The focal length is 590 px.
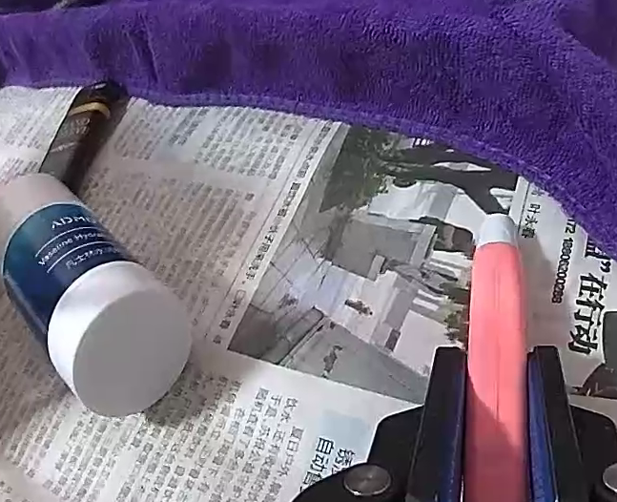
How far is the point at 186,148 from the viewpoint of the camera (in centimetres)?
20.1

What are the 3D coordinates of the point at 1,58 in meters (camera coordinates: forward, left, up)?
(0.273, 0.173, 0.094)

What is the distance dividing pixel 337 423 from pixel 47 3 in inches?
12.62

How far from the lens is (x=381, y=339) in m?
0.137

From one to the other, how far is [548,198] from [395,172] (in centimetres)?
4.5

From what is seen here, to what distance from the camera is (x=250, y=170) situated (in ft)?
0.606

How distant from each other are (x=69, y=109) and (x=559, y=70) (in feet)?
0.629

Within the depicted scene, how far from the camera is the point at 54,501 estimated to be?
0.135 m

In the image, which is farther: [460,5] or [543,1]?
[460,5]

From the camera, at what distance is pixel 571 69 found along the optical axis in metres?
0.122

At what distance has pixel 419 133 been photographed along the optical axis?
0.556 feet

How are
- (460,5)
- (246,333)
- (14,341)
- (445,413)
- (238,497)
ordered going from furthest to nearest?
(460,5) > (14,341) > (246,333) > (238,497) > (445,413)

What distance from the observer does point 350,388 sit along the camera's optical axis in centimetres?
13.2

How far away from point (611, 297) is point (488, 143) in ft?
0.180

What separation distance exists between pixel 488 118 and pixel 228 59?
0.296 ft

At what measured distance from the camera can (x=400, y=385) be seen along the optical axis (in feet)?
0.424

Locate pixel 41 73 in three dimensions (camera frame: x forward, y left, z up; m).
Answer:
(0.258, 0.136, 0.080)

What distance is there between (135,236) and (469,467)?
0.127 m

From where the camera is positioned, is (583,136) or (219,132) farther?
(219,132)

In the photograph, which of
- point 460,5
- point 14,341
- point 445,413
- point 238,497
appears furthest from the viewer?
point 460,5

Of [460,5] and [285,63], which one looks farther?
[460,5]

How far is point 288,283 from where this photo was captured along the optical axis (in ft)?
0.510

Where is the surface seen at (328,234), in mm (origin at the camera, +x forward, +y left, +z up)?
(161, -5, 5)
